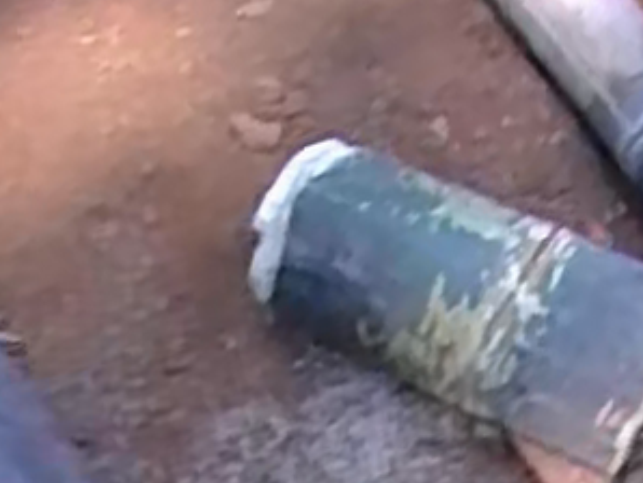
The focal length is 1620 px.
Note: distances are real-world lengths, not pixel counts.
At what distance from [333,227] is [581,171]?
222mm

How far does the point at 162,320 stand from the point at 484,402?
0.198 m

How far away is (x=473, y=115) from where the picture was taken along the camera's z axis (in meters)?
0.988

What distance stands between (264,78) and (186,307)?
0.165m

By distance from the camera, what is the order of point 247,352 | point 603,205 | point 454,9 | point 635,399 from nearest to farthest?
point 635,399, point 247,352, point 603,205, point 454,9

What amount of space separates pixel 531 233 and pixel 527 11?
0.769ft

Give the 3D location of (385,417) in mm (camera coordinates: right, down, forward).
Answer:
(34, 93, 852)

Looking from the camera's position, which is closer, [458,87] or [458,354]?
[458,354]

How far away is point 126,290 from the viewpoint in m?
0.919

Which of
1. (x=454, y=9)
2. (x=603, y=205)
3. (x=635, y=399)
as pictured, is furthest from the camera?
(x=454, y=9)

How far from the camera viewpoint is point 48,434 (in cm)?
75.4

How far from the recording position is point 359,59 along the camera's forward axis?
989 millimetres

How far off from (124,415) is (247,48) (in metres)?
0.270

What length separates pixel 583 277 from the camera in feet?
2.607

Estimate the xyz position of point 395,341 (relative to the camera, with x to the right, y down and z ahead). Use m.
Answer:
(0.037, 0.050, 0.812)

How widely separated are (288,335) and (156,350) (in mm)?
75

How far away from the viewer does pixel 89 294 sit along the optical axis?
917 mm

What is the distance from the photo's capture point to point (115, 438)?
2.786ft

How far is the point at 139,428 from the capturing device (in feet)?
2.799

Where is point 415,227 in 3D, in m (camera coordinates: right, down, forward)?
(0.046, -0.007, 0.798)

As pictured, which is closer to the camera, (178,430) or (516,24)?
(178,430)

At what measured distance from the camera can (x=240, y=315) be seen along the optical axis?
34.22 inches

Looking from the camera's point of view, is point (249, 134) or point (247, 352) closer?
point (247, 352)
